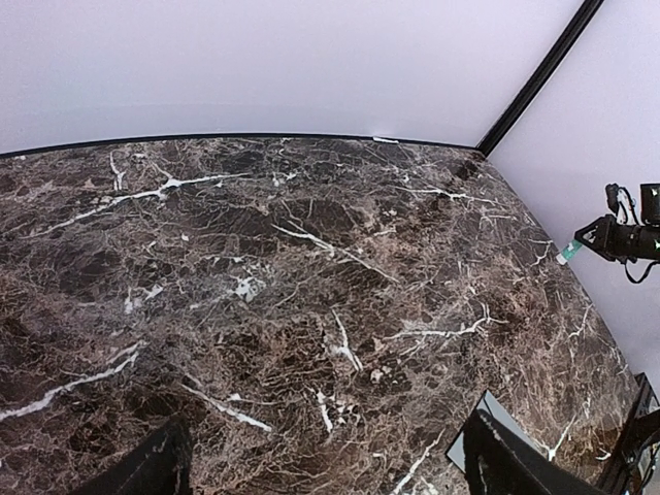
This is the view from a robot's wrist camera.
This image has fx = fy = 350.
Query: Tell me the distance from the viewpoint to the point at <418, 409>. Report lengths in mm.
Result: That's 334 mm.
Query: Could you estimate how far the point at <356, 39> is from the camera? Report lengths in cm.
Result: Roughly 46.7 cm.
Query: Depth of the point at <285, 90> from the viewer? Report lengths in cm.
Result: Close to 49.2 cm.
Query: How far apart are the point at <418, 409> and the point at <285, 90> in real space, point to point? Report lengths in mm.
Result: Roughly 461 mm in a straight line.
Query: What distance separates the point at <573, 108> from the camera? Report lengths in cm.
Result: I'd say 65.3 cm.
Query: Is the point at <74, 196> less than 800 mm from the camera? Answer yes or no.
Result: yes
